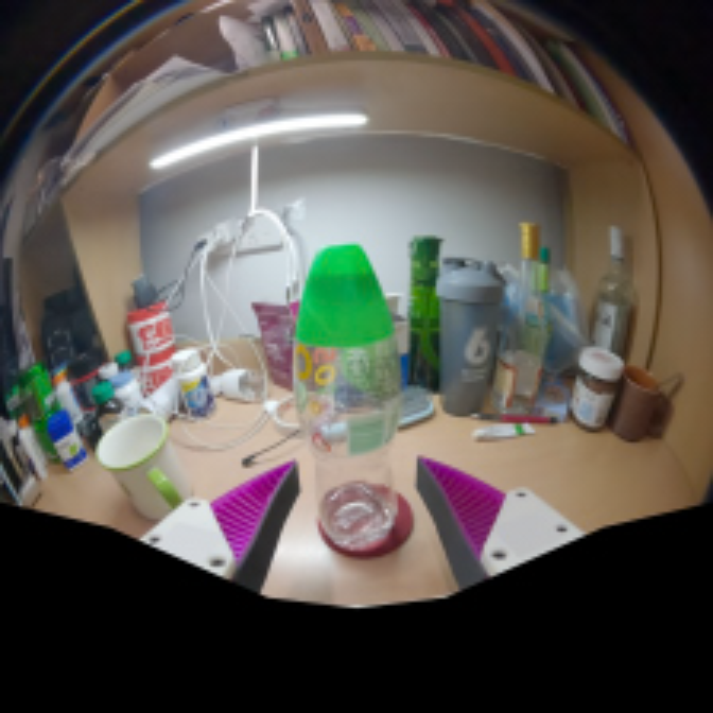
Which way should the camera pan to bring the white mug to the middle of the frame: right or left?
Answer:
left
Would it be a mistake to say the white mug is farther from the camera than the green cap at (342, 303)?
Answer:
no
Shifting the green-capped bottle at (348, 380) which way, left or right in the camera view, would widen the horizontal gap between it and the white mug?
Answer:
right
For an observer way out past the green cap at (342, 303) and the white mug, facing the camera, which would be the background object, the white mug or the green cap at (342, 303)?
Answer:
the green cap
